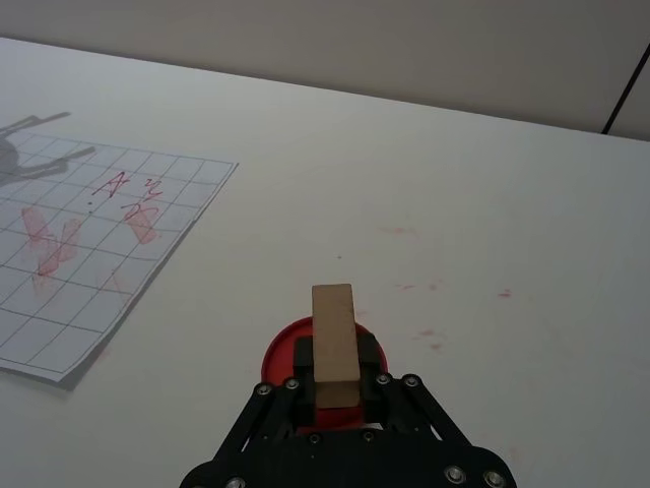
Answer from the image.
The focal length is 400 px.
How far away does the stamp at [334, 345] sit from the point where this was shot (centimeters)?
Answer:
16.1 cm
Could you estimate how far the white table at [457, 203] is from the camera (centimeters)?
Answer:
30.6 cm
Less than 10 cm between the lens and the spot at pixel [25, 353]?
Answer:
No
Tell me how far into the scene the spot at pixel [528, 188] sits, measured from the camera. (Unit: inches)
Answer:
12.5 in
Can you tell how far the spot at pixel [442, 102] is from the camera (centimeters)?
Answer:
41.5 cm
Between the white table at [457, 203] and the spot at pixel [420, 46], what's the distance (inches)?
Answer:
7.0 in
